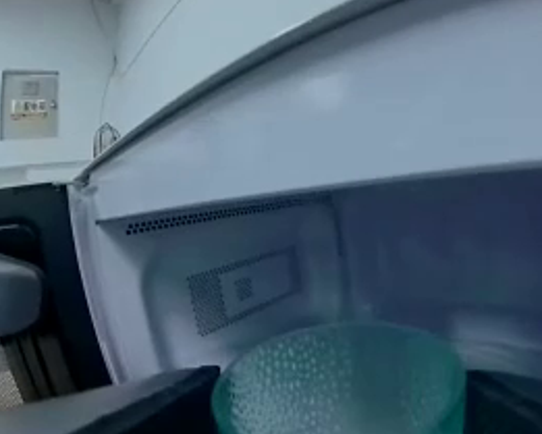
which of the surface at x=246, y=293 and the surface at x=491, y=86 does the camera see from farther away
The surface at x=246, y=293, by depth.
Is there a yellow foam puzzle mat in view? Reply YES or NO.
NO
Estimate depth: the chamber at x=509, y=254. (in millimetres)
Write 'none' for anything that's not in the picture.
The camera is 245mm from the chamber at x=509, y=254.
